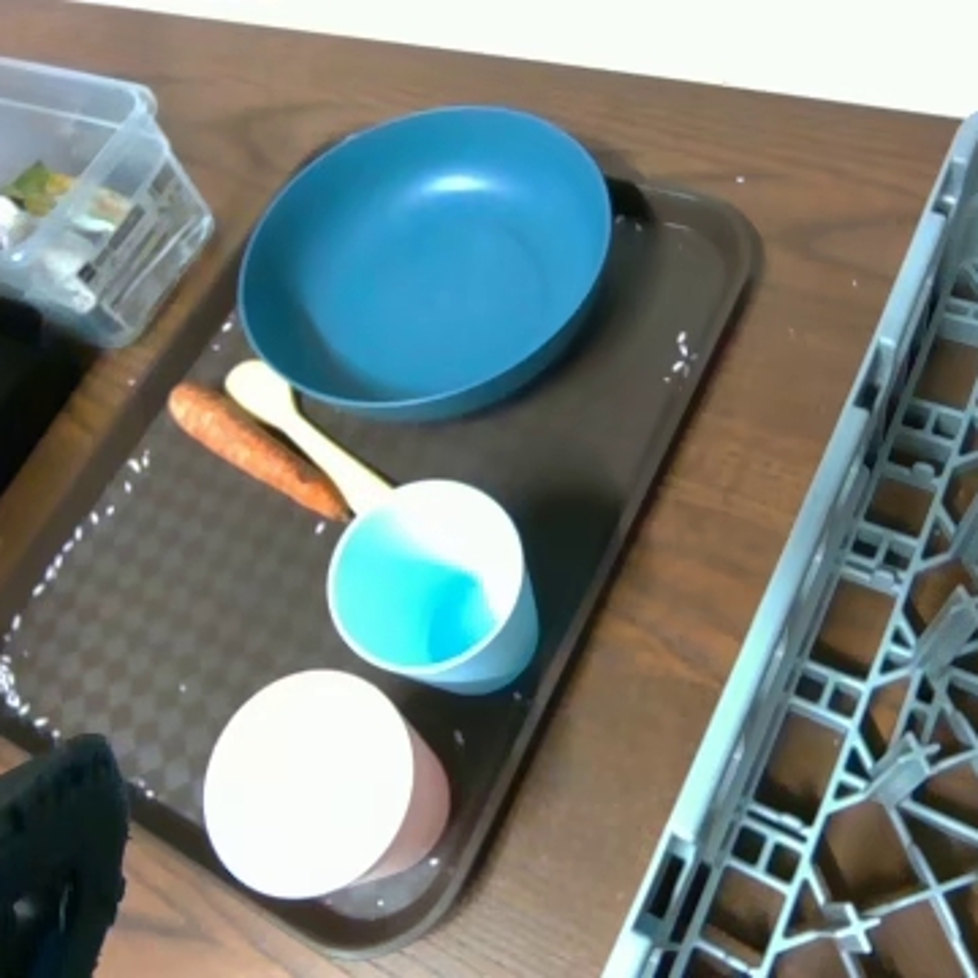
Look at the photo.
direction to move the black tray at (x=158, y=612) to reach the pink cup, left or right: right
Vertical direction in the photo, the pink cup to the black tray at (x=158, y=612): up.
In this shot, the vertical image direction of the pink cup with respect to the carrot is down.
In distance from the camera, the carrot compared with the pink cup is farther.
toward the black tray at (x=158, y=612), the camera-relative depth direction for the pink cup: farther
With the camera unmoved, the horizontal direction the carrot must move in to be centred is right.
